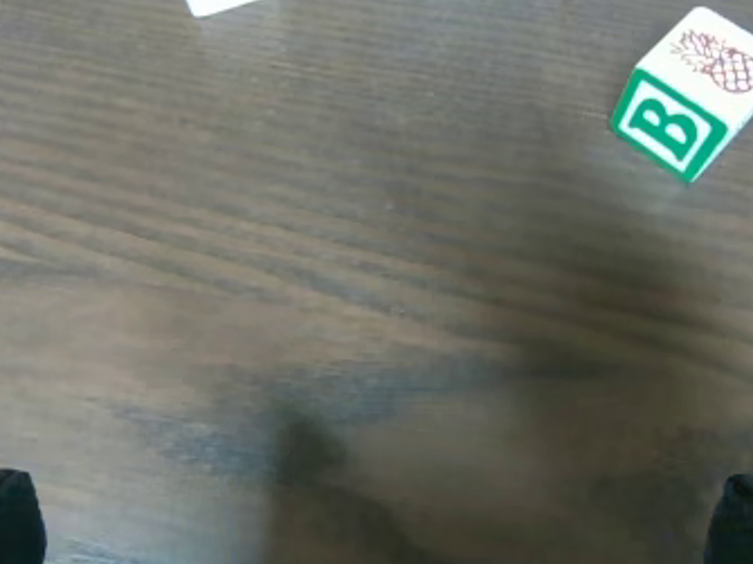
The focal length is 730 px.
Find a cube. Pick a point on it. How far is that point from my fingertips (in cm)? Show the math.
Where the fingertips would meet: pixel (360, 513), depth: about 9.5 cm
Cube: pixel (709, 73), depth: about 19.2 cm
Ahead = object depth - fingertip depth = 19.2 - 9.5 = 9.7 cm
Right of the fingertips: about 9.1 cm
Down from the fingertips: about -8.2 cm
Straight-line distance = sqrt(ahead^2 + right^2 + down^2) = sqrt(9.7^2 + 9.1^2 + (-8.2)^2) = 15.6 cm
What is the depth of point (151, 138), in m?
0.23
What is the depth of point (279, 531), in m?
0.17
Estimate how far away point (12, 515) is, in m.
0.09
